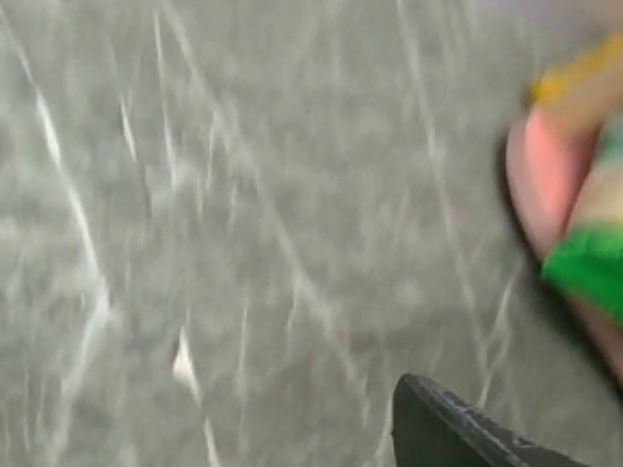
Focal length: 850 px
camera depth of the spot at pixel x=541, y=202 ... 538 mm.
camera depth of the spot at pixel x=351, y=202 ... 452 mm.
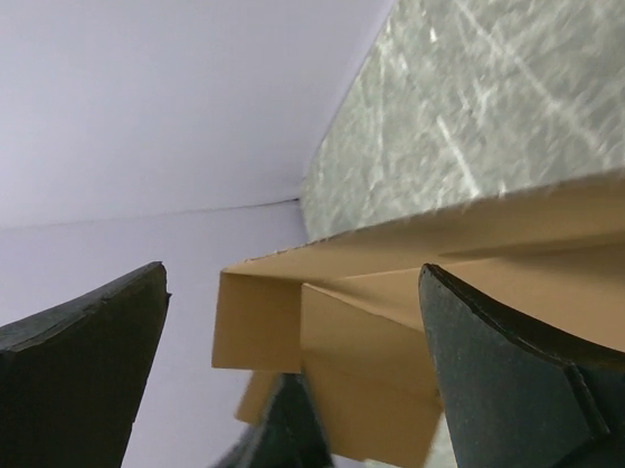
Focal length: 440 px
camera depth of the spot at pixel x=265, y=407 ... 327 mm.
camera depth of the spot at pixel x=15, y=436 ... 73 mm.
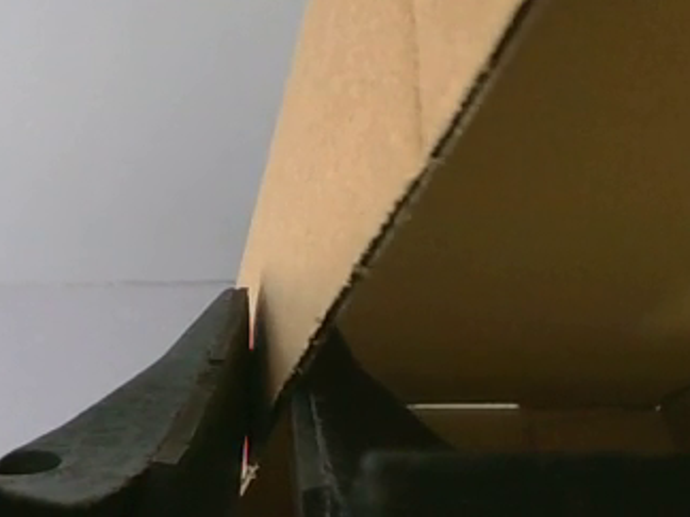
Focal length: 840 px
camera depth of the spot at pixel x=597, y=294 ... 231 mm.
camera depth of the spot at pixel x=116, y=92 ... 680 mm.
